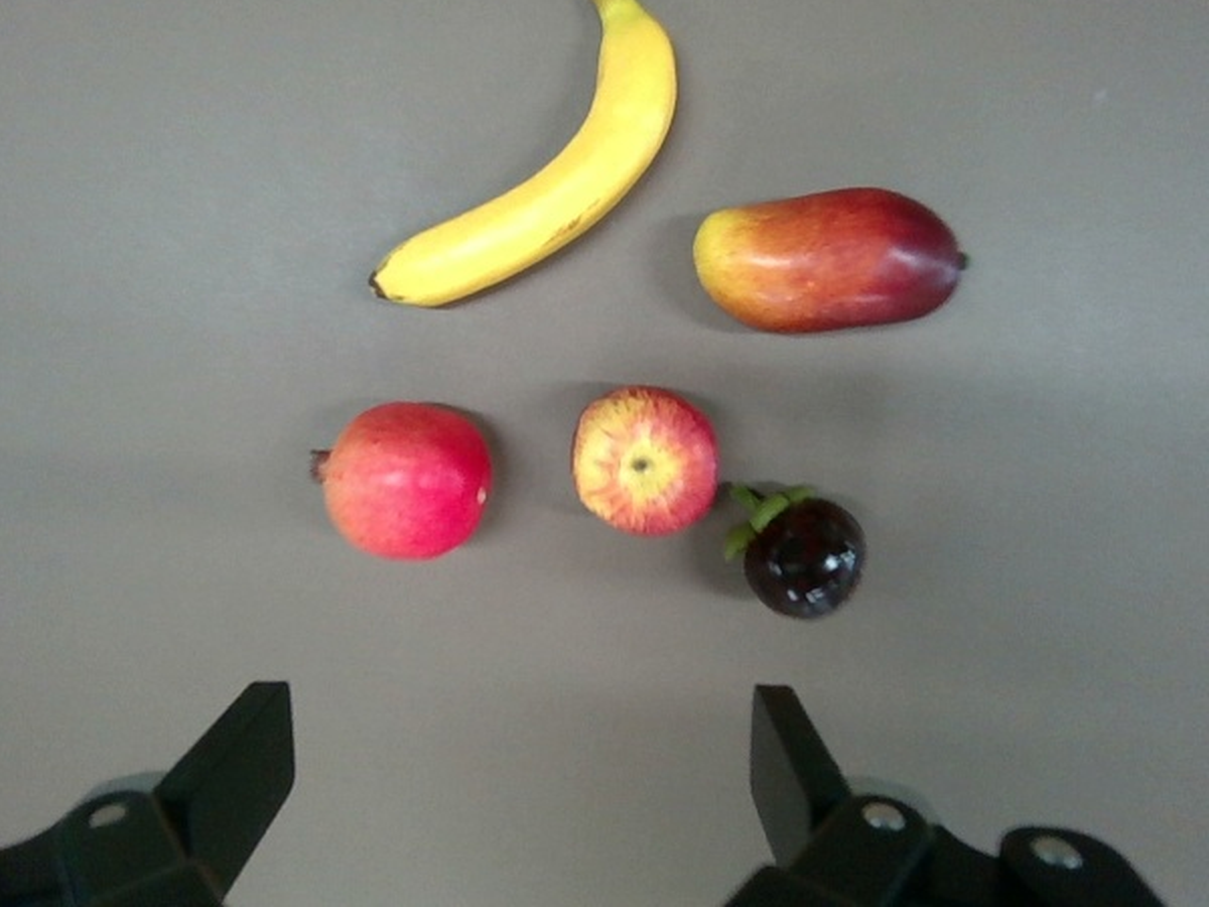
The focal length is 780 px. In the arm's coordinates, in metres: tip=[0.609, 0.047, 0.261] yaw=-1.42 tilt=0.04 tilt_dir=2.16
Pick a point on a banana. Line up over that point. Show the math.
Banana: at (494, 240)
Going straight down, the gripper lands at: (570, 497)
Error right in the picture ≈ -0.031 m
Error up in the picture ≈ 0.130 m
Picture right, in the arm's axes = (cos(yaw), sin(yaw)) = (cos(-1.42), sin(-1.42)) = (0.150, -0.989)
Picture up, in the arm's axes = (-sin(yaw), cos(yaw)) = (0.989, 0.150)
Move = error right · picture right + error up · picture up = -0.031 · (0.150, -0.989) + 0.130 · (0.989, 0.150) = (0.124, 0.050) m
New position = tip + move = (0.609, 0.047) + (0.124, 0.050) = (0.733, 0.097) m
Length of the move = √(0.124² + 0.050²) = 0.134 m
Already lined up (within 0.02 m)? 0.134 ≥ 0.02, so no
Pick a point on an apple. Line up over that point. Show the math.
Apple: at (647, 454)
Going straight down, the gripper lands at: (570, 497)
Error right in the picture ≈ 0.038 m
Error up in the picture ≈ 0.032 m
Picture right, in the arm's axes = (cos(yaw), sin(yaw)) = (cos(-1.42), sin(-1.42)) = (0.150, -0.989)
Picture up, in the arm's axes = (-sin(yaw), cos(yaw)) = (0.989, 0.150)
Move = error right · picture right + error up · picture up = 0.038 · (0.150, -0.989) + 0.032 · (0.989, 0.150) = (0.037, -0.033) m
New position = tip + move = (0.609, 0.047) + (0.037, -0.033) = (0.646, 0.014) m
Length of the move = √(0.037² + (-0.033)²) = 0.050 m
Already lined up (within 0.02 m)? 0.050 ≥ 0.02, so no
